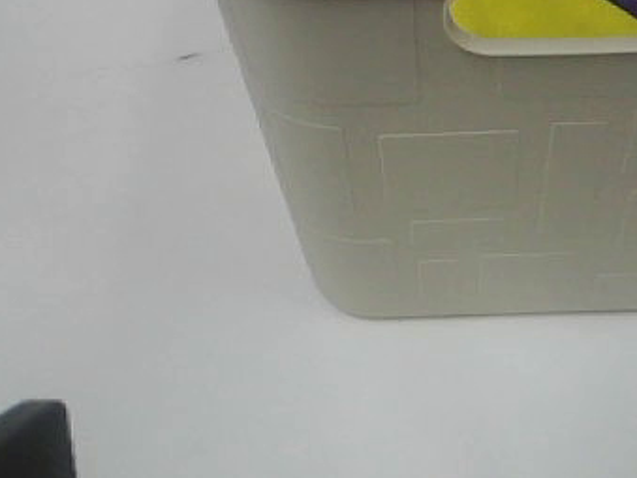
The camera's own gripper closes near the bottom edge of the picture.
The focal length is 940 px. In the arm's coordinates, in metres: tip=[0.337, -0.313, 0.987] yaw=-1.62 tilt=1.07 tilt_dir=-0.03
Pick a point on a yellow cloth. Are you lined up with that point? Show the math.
Yellow cloth: at (497, 8)
Spot straight below the gripper: below the image
Gap right in the image ≈ 0.036 m
Gap up in the image ≈ 0.321 m
Image right, in the arm's axes = (cos(yaw), sin(yaw)) = (cos(-1.62), sin(-1.62)) = (-0.049, -0.999)
Image up, in the arm's axes = (-sin(yaw), cos(yaw)) = (0.999, -0.049)
Move = gap right × image right + gap up × image up = 0.036 × (-0.049, -0.999) + 0.321 × (0.999, -0.049) = (0.319, -0.052) m
Goal = tip + move = (0.337, -0.313) + (0.319, -0.052) = (0.656, -0.365) m
Distance to move = √(0.319² + (-0.052)²) = 0.323 m
Lined up (within 0.02 m)? 0.323 ≥ 0.02, so no
